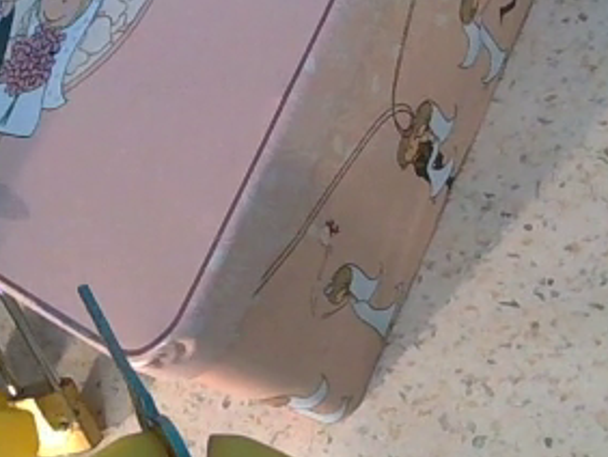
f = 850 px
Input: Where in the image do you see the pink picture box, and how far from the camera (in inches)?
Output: (201,11), 8.9 in
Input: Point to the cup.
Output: Cup not found.
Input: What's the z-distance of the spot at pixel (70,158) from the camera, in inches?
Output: 9.1 in.
